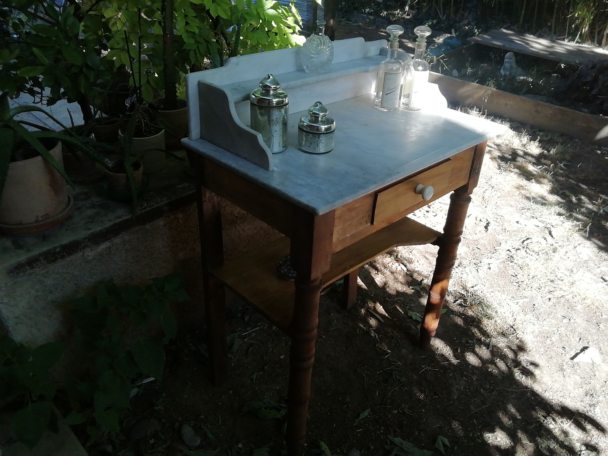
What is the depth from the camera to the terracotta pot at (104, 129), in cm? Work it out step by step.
Edge pixels: (91, 127), (120, 127)
Physical size across the line of sight ≈ 10.1 cm
Size in the image = 120 - 91 = 29 px
Focal length ≈ 490 px
Depth = focal length * physical size / size in the image = 490 * 10.1 / 29 = 170.7 cm
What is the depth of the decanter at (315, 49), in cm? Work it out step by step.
Edge pixels: (317, 21), (317, 73)
Physical size across the line of sight ≈ 13.3 cm
Size in the image = 73 - 21 = 52 px
Depth = focal length * physical size / size in the image = 490 * 13.3 / 52 = 125.3 cm
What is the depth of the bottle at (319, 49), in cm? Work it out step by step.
Edge pixels: (317, 21), (317, 72)
Physical size across the line of sight ≈ 13.2 cm
Size in the image = 72 - 21 = 51 px
Depth = focal length * physical size / size in the image = 490 * 13.2 / 51 = 126.8 cm
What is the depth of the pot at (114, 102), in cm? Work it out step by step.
Edge pixels: (116, 84), (116, 117)
Physical size across the line of sight ≈ 13.1 cm
Size in the image = 117 - 84 = 33 px
Depth = focal length * physical size / size in the image = 490 * 13.1 / 33 = 194.5 cm
